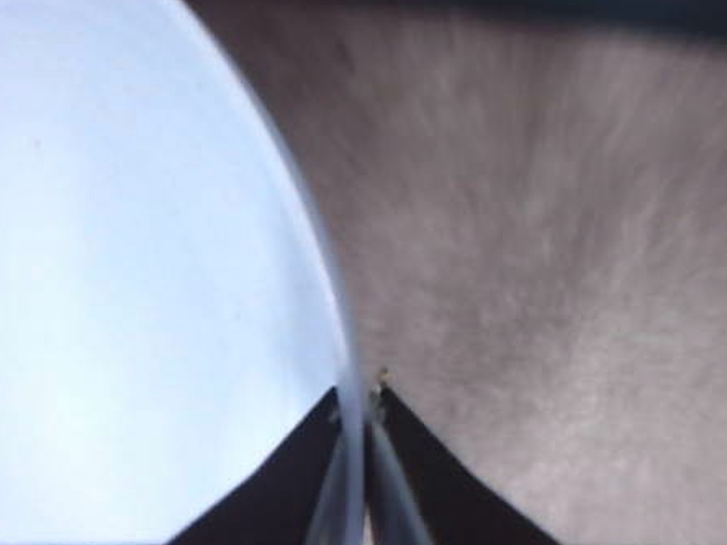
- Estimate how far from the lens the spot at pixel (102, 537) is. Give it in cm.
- 18.2 cm
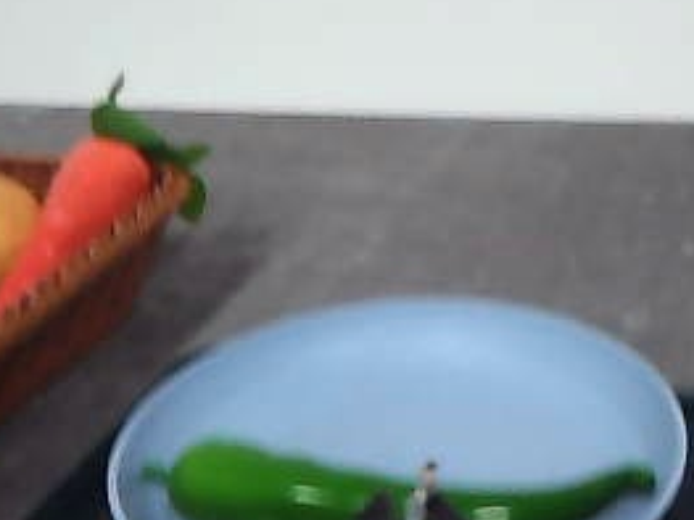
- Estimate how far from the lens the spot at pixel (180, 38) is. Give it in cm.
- 85.1 cm
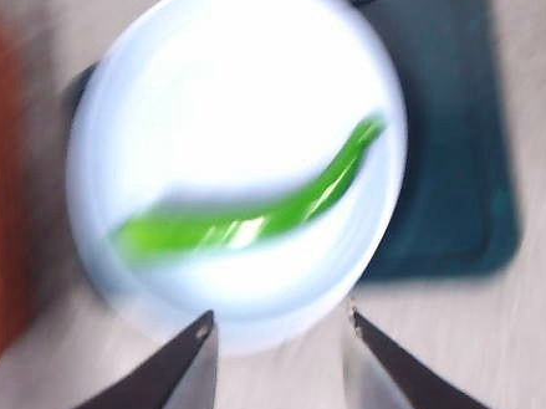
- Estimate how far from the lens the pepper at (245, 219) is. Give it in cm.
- 28.8 cm
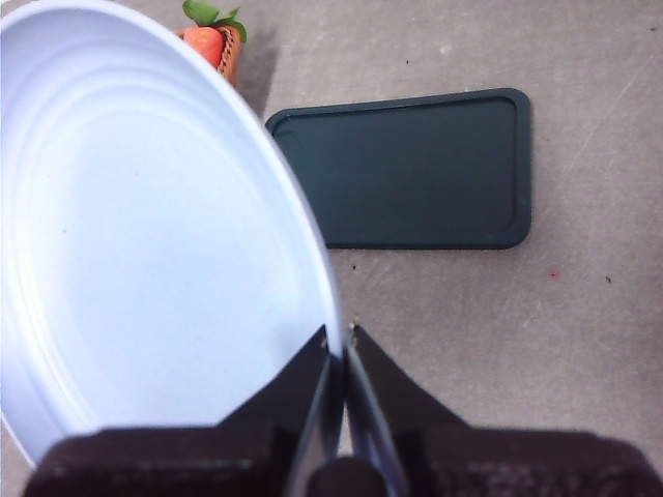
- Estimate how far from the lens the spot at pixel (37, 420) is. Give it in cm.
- 19.9 cm
